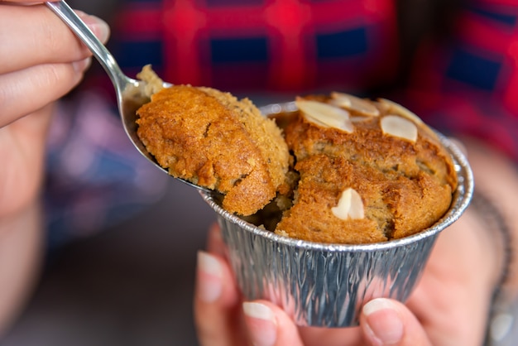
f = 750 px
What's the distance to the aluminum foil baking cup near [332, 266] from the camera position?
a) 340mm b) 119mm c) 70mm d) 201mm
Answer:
d) 201mm
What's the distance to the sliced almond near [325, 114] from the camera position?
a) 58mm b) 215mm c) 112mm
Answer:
b) 215mm
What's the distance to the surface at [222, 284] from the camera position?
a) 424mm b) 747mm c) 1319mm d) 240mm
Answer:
d) 240mm
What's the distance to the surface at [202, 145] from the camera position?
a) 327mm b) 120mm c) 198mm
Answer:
c) 198mm
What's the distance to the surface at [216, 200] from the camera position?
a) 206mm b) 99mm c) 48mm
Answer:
a) 206mm
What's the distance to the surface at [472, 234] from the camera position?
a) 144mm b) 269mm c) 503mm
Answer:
b) 269mm
